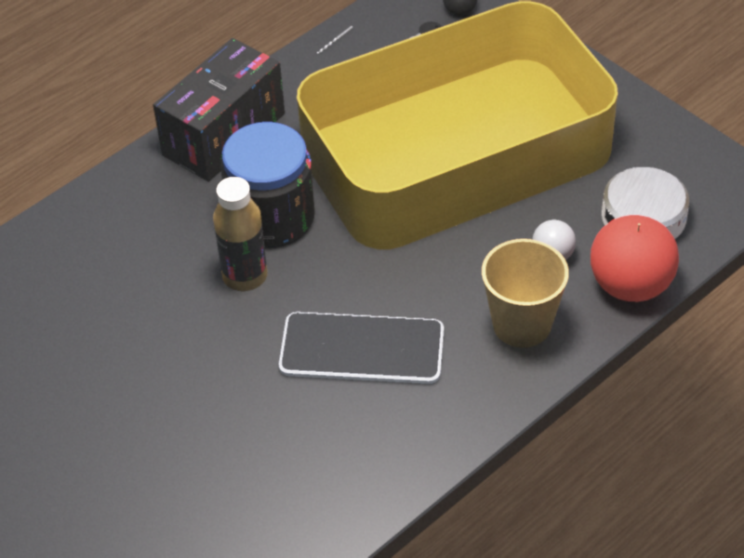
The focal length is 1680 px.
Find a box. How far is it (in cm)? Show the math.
Pixel: (218, 106)
Endpoints: (165, 157), (274, 59)
Size in the image = √((274 - 165)² + (157 - 59)²) = 147 px
Actual size ≈ 15.4 cm
Distance = focal length · actual size / size in the image = 1680 · 15.4 / 147 = 176.0 cm
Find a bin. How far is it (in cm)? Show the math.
Pixel: (455, 122)
Endpoints: (313, 175), (606, 71)
Size in the image = √((606 - 313)² + (175 - 71)²) = 311 px
Actual size ≈ 32.0 cm
Distance = focal length · actual size / size in the image = 1680 · 32.0 / 311 = 172.9 cm
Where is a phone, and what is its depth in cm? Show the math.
Pixel: (362, 348)
Endpoints: (283, 343), (441, 352)
Size in the image = √((441 - 283)² + (352 - 343)²) = 158 px
Actual size ≈ 15.1 cm
Distance = focal length · actual size / size in the image = 1680 · 15.1 / 158 = 160.6 cm
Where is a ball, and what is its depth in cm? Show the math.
Pixel: (556, 236)
Endpoints: (540, 225), (574, 247)
Size in the image = √((574 - 540)² + (247 - 225)²) = 40 px
Actual size ≈ 4.0 cm
Distance = focal length · actual size / size in the image = 1680 · 4.0 / 40 = 168.0 cm
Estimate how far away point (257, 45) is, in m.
3.015
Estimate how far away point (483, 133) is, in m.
1.788
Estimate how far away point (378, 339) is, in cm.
160.8
